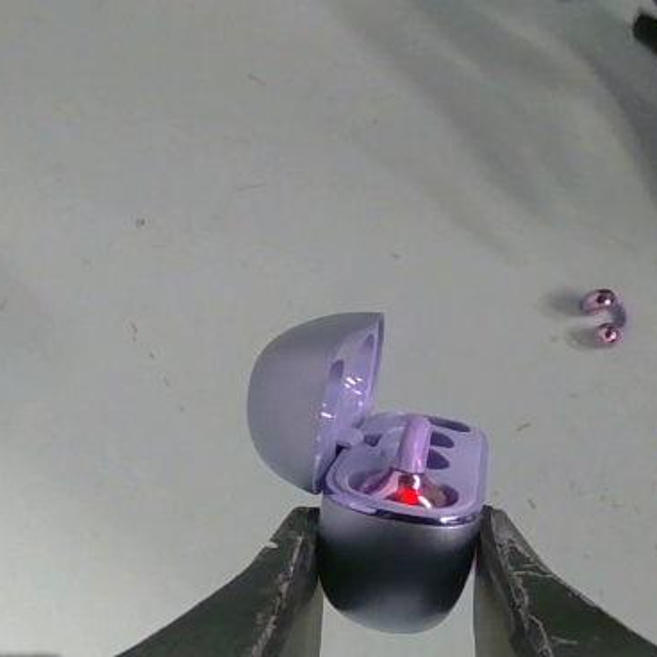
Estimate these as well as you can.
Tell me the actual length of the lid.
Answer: 0.030 metres
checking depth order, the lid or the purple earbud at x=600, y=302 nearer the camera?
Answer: the lid
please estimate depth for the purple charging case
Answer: 0.109 metres
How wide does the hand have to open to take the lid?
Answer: 0.020 metres
